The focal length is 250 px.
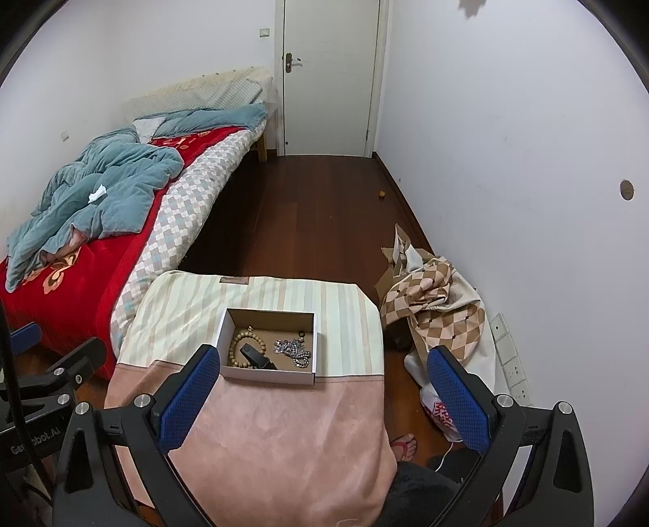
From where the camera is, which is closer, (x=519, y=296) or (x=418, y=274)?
(x=519, y=296)

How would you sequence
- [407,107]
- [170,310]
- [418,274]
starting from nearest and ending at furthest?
1. [170,310]
2. [418,274]
3. [407,107]

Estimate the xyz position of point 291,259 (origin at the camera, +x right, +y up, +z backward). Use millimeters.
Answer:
(-166, 82, -1297)

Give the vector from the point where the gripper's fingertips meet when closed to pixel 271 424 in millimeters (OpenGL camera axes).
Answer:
(-92, -227, -251)

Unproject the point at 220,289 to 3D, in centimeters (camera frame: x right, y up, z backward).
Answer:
(-24.6, -3.4, -57.0)

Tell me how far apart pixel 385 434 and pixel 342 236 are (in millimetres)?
1176

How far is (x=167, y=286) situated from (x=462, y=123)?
125.8cm

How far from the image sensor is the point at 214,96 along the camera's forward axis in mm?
1597

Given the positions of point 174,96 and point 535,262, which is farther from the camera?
point 174,96

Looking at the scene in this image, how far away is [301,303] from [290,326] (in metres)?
0.077

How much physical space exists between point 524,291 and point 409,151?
123.8 cm

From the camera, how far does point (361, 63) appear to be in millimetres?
1572

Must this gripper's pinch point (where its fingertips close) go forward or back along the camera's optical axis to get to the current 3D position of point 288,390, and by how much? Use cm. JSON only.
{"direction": "forward", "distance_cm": 29.7}

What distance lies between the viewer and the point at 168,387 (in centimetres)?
7.6

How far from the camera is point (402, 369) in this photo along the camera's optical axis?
2.951ft

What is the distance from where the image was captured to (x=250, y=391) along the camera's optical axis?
41.9 centimetres

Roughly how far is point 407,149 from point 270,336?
5.163 ft

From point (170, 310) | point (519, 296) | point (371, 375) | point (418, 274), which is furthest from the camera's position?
point (418, 274)

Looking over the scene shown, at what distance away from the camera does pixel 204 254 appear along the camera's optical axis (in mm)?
1279

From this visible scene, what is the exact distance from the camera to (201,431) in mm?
353

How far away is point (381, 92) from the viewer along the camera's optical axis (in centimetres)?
178.6

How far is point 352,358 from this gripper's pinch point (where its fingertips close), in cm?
37.4

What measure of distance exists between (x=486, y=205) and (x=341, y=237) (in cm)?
83.7

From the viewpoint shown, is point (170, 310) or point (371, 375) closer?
point (371, 375)

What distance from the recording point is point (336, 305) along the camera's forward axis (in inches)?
21.89

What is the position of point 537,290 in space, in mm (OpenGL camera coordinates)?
(638, -46, -539)

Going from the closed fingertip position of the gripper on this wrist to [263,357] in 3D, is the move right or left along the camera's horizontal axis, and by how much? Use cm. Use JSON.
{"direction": "left", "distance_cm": 10.7}
